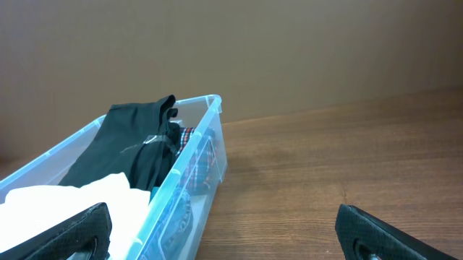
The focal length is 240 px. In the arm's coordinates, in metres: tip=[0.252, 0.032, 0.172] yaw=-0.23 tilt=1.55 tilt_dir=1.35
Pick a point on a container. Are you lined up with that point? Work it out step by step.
Container: at (44, 172)
Spot straight below the gripper: below the image
Offset right in the image ≈ -0.314 m
Offset up in the image ≈ 0.221 m
Image right, in the arm's axes = (cos(yaw), sin(yaw)) = (cos(-0.23), sin(-0.23)) = (0.974, -0.228)
Image up, in the arm's axes = (-sin(yaw), cos(yaw)) = (0.228, 0.974)
Move = offset right × image right + offset up × image up = -0.314 × (0.974, -0.228) + 0.221 × (0.228, 0.974) = (-0.255, 0.287) m
Goal = tip + move = (0.252, 0.032) + (-0.255, 0.287) = (-0.003, 0.319) m
Distance to move = √((-0.255)² + 0.287²) = 0.384 m
Lined up (within 0.02 m)? 0.384 ≥ 0.02, so no
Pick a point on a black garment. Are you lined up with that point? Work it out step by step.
Black garment: at (132, 148)
Spot straight below the gripper: below the image
Offset right in the image ≈ -0.152 m
Offset up in the image ≈ 0.208 m
Image right, in the arm's axes = (cos(yaw), sin(yaw)) = (cos(-0.23), sin(-0.23)) = (0.974, -0.228)
Image up, in the arm's axes = (-sin(yaw), cos(yaw)) = (0.228, 0.974)
Move = offset right × image right + offset up × image up = -0.152 × (0.974, -0.228) + 0.208 × (0.228, 0.974) = (-0.101, 0.237) m
Goal = tip + move = (0.252, 0.032) + (-0.101, 0.237) = (0.151, 0.269) m
Distance to move = √((-0.101)² + 0.237²) = 0.258 m
Lined up (within 0.02 m)? 0.258 ≥ 0.02, so no
